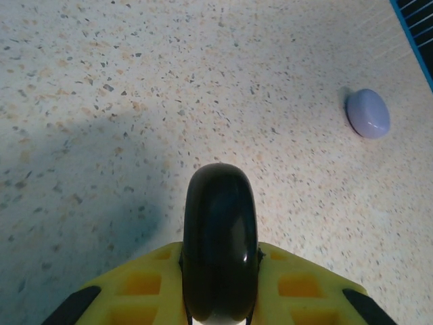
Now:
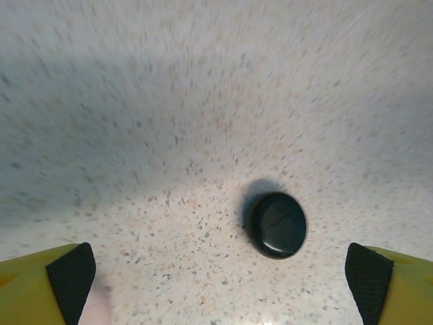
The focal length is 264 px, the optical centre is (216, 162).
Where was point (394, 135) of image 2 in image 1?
[283, 42]
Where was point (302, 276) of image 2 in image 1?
hidden
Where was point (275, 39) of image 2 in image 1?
out of view
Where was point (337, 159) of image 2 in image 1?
[206, 69]
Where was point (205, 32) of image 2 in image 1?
out of view
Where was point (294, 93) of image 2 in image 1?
out of view
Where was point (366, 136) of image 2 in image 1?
[246, 41]
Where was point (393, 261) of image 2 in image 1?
on the gripper
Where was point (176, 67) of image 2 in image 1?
out of view
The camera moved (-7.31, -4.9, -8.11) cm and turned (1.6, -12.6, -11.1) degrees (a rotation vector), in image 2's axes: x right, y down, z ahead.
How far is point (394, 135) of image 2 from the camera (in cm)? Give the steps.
Match in image 1: (283, 42)
Lens distortion: small
Corrected for the turn = (283, 42) rotated by (-1.6, 12.6, 11.1) degrees = (372, 62)
Disparity in y = 62 - 135 = -73 px
Pixels from centre = 62 - 162 = -100 px
Depth = (focal length * move down - pixels from centre * move ahead) / disparity = (264 * (-4.9) - (-100) * (-8.11)) / (-73) = (-1293.6 - 811) / (-73) = -2104.6 / (-73) = 28.8 cm
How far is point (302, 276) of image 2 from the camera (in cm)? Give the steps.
Match in image 1: hidden, so can't triangulate
Depth by eye ~ 20.9 cm
